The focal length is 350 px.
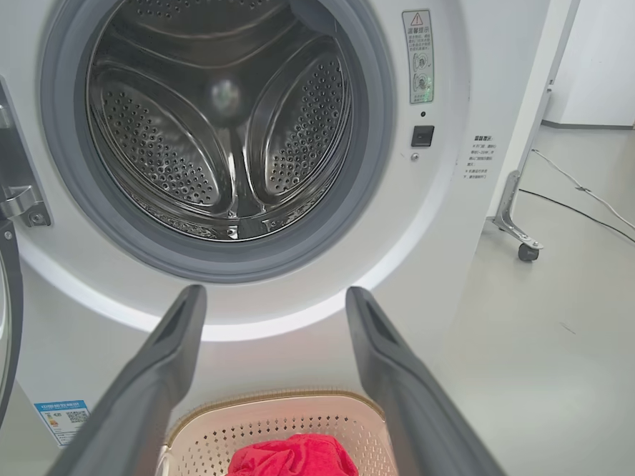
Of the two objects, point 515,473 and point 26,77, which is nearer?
point 26,77

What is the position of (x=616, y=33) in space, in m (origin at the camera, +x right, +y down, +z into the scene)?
(2.156, -1.485, 2.712)

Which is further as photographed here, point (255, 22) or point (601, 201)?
point (601, 201)

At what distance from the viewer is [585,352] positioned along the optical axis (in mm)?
777

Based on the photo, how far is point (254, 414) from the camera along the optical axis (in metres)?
0.44

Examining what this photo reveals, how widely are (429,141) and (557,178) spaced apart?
1.87 metres

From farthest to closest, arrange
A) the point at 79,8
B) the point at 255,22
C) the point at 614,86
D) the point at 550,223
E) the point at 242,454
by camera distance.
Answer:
the point at 614,86, the point at 550,223, the point at 255,22, the point at 242,454, the point at 79,8

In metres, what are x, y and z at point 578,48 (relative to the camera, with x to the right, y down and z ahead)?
(1.911, -1.395, 2.762)

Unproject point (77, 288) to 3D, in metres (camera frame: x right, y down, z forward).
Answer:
(-0.262, 0.055, 0.353)

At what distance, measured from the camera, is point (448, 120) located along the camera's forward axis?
0.37 metres

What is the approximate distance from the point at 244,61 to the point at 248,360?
500 mm

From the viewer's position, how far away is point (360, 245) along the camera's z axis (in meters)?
0.42

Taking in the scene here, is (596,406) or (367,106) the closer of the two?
(367,106)

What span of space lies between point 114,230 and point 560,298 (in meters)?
1.05

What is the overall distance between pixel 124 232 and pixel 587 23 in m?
3.51

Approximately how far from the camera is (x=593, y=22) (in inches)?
105.27

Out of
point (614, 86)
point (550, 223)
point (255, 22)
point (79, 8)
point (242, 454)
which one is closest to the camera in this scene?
point (79, 8)

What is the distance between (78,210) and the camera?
32.8 cm

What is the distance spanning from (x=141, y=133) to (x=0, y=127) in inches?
16.25

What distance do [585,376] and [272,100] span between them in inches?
32.04

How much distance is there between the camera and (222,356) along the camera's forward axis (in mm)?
428

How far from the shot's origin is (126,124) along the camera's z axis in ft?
2.13

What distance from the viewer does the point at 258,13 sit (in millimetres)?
561
